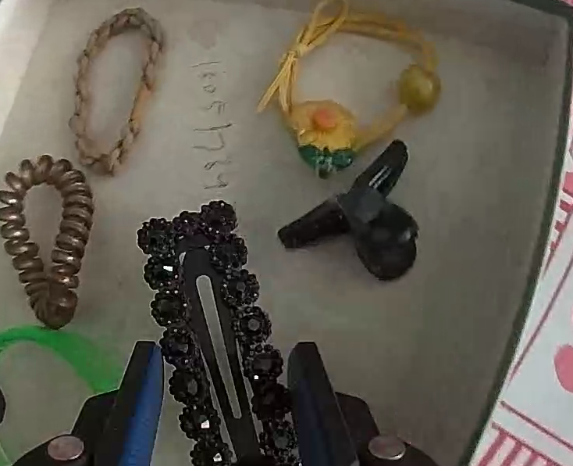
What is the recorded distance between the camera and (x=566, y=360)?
122 mm

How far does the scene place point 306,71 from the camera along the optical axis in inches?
5.77

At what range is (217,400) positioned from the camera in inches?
4.51

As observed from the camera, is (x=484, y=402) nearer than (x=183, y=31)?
Yes

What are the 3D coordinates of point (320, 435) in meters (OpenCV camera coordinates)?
(0.007, 0.037, 0.082)

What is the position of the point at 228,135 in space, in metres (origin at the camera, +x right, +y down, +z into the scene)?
(-0.018, -0.031, 0.151)

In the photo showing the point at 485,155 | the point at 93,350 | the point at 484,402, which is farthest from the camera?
the point at 93,350

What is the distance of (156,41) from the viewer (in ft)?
0.525

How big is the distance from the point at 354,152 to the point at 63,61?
127 millimetres

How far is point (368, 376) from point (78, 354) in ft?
0.319

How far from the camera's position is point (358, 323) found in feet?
0.442

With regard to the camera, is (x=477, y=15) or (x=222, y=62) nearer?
(x=477, y=15)

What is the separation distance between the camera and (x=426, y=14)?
0.128 m

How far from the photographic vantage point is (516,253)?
11.0 cm

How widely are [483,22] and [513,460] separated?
12.7 cm

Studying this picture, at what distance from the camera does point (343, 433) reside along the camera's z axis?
0.267 feet

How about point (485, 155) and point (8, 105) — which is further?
point (8, 105)

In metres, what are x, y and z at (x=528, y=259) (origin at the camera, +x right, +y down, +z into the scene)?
(0.057, 0.006, 0.102)

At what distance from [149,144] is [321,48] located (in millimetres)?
66

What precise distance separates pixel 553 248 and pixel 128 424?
0.122 m

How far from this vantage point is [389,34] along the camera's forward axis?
5.49 inches

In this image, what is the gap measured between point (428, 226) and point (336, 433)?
7.1 cm

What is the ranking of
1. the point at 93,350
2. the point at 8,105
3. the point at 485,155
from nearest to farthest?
the point at 485,155, the point at 93,350, the point at 8,105
